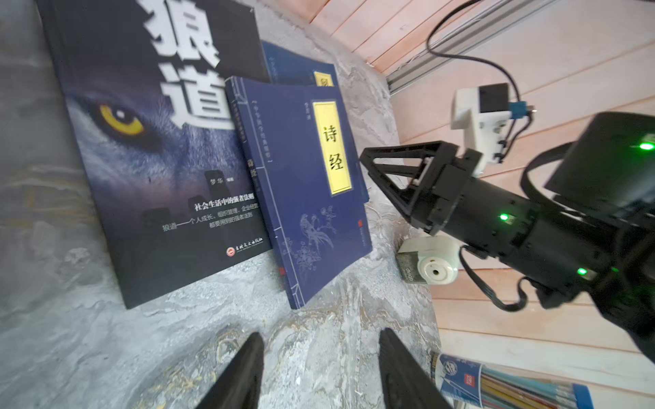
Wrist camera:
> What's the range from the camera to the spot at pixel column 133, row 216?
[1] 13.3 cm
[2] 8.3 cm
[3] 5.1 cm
1
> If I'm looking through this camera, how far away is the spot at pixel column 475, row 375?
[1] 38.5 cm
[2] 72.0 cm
1
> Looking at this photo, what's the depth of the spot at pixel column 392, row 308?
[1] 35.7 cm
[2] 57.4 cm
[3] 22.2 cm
1
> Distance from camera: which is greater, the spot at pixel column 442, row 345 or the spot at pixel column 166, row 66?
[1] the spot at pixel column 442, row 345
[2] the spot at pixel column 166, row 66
1
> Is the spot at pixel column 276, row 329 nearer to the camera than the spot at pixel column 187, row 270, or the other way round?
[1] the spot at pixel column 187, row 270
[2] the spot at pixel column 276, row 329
1
